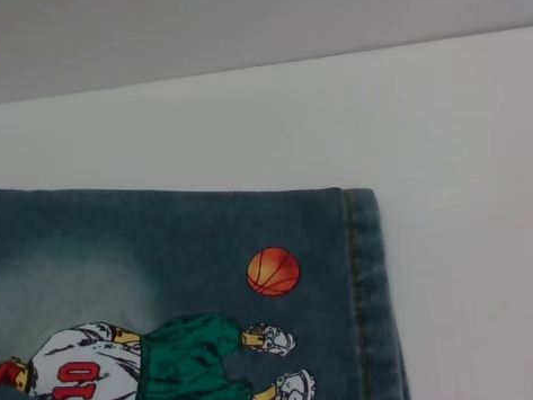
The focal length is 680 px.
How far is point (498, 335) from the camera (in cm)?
30.3
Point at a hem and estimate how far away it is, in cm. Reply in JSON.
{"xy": [364, 274], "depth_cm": 33.5}
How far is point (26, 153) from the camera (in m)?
0.459
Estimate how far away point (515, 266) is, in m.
0.322
